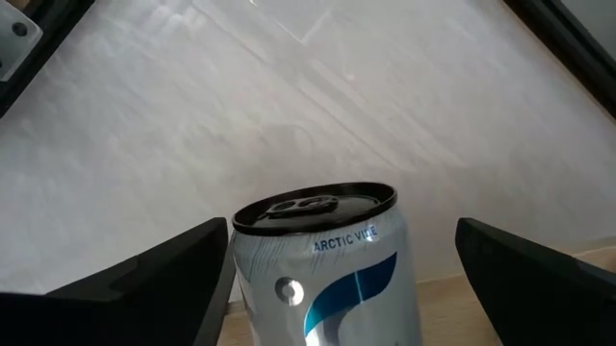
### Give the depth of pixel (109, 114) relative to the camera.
26.6 cm

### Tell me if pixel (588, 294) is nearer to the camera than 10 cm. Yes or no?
Yes

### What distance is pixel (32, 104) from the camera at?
25.9 cm

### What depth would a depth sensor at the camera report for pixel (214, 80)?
27.0 cm

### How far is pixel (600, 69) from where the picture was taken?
29.4 cm

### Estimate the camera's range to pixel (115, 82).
26.3 cm

